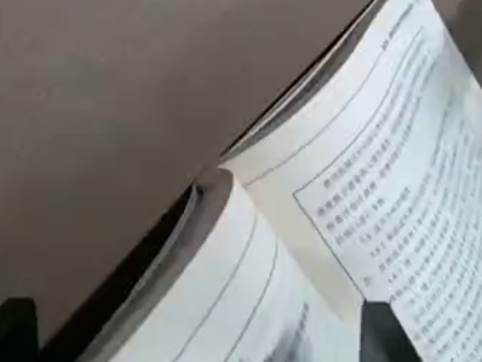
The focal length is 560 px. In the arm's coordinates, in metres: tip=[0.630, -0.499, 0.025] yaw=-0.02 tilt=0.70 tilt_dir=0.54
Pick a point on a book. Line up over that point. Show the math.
Book: at (358, 194)
Spot straight below the gripper: (202, 309)
Error right in the picture ≈ 0.073 m
Error up in the picture ≈ 0.037 m
Picture right, in the arm's axes = (cos(yaw), sin(yaw)) = (cos(-0.02), sin(-0.02)) = (1.000, -0.020)
Picture up, in the arm's axes = (-sin(yaw), cos(yaw)) = (0.020, 1.000)
Move = error right × picture right + error up × picture up = 0.073 × (1.000, -0.020) + 0.037 × (0.020, 1.000) = (0.074, 0.036) m
Goal = tip + move = (0.630, -0.499) + (0.074, 0.036) = (0.704, -0.463) m
Length of the move = √(0.074² + 0.036²) = 0.082 m
Already lined up (within 0.02 m)? 0.082 ≥ 0.02, so no
